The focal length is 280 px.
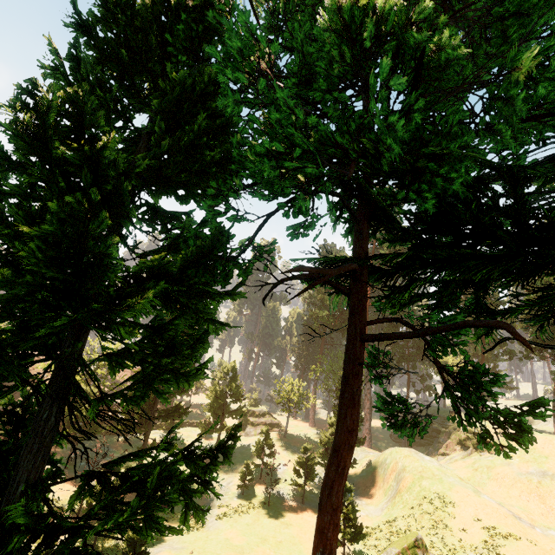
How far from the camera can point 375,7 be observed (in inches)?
142

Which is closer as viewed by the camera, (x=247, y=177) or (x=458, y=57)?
(x=458, y=57)

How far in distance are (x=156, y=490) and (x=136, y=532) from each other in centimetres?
195

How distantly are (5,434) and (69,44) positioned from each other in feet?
31.4

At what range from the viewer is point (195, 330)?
28.4 ft

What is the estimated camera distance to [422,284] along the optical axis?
7629mm

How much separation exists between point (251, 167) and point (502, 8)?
13.4 ft

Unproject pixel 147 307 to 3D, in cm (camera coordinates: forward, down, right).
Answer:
(366, 39, -171)

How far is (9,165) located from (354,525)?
102 feet

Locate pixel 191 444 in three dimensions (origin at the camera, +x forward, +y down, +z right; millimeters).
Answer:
(6133, 3689, -1907)

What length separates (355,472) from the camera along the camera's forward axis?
132 feet

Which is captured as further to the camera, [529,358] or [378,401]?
[529,358]

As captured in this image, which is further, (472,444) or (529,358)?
(529,358)

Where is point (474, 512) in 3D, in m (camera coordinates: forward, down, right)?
(25.67, 21.70, 18.25)

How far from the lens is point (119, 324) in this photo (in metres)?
3.96

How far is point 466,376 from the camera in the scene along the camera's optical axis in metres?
7.82

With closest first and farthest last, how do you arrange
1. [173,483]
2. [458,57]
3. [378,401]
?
[458,57] → [173,483] → [378,401]

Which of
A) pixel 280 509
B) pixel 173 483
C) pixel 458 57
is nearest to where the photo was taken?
pixel 458 57

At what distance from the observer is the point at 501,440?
36.9m

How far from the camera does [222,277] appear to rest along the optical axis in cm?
646

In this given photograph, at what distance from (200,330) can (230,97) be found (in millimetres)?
6730

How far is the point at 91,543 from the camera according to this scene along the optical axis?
2205 cm

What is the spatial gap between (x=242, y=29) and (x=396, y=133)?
2307 mm
